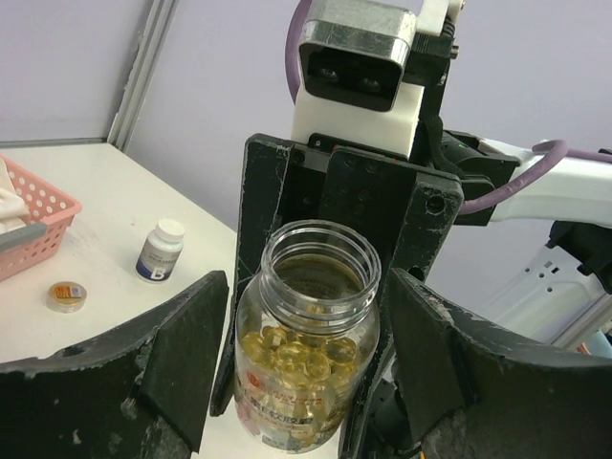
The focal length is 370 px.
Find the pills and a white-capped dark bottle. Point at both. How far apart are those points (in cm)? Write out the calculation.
Pills: pixel (301, 354), depth ~ 11.2 cm
White-capped dark bottle: pixel (160, 251), depth ~ 50.9 cm
Gap across the image ~ 20.5 cm
Depth gap = 50.9 - 11.2 = 39.7 cm
Straight-line distance = sqrt(gap across the image**2 + depth gap**2) = sqrt(20.5**2 + 39.7**2) = 44.7 cm
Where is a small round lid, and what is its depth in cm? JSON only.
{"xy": [65, 296], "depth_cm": 42.7}
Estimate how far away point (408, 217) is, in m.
0.16
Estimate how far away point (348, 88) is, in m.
0.16
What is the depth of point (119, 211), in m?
0.64
